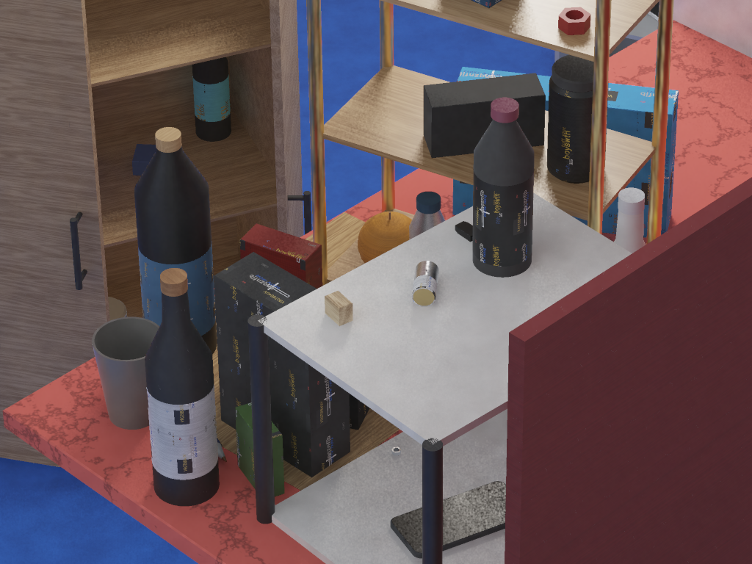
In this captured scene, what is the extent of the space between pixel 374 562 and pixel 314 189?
0.55m

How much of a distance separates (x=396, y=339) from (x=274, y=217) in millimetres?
1867

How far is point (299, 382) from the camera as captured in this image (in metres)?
3.47

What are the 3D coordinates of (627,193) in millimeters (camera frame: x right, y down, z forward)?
(285, -100, 3468)

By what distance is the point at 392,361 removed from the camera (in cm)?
325.5

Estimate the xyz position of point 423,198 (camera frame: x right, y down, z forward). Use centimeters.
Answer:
(5.8, -10.1, 372.3)

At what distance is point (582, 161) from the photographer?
358.6cm

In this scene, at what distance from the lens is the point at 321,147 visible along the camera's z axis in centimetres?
371.1

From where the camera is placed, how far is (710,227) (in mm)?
2968

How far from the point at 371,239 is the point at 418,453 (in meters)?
0.35

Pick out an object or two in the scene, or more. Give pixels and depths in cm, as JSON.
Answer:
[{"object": "nut", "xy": [574, 20], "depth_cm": 345.6}, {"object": "block", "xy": [338, 308], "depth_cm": 329.0}]

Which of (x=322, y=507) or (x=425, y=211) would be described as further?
(x=425, y=211)

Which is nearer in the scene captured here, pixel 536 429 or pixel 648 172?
pixel 536 429

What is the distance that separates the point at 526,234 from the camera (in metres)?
3.35

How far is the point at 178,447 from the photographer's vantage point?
3449 millimetres

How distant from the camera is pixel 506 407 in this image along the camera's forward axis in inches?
126.12

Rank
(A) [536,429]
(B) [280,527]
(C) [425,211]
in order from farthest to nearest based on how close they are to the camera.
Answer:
(C) [425,211] → (B) [280,527] → (A) [536,429]

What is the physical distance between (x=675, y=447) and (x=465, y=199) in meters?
0.89
